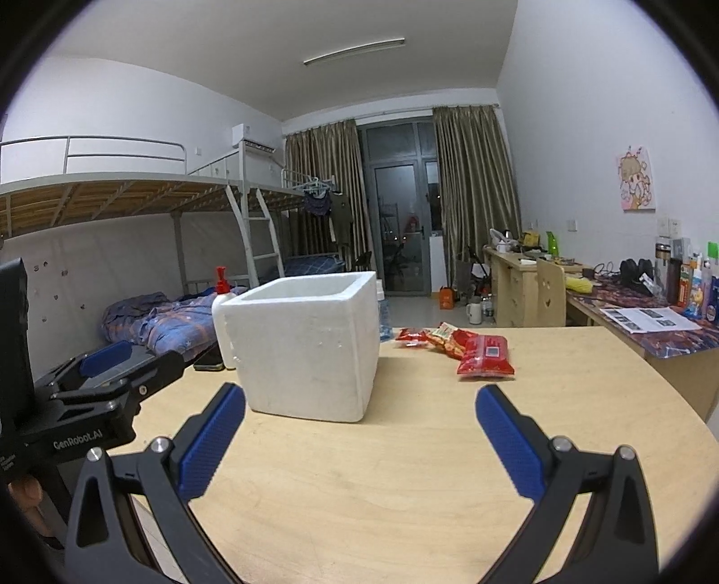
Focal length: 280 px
Input: Measure the foam box at (306, 344) to the point at (342, 338), straight line.
Output: Approximately 0.04 metres.
Input: Where along the depth axis is the point at (218, 173), counting from the camera?
Output: It's about 2.69 metres away.
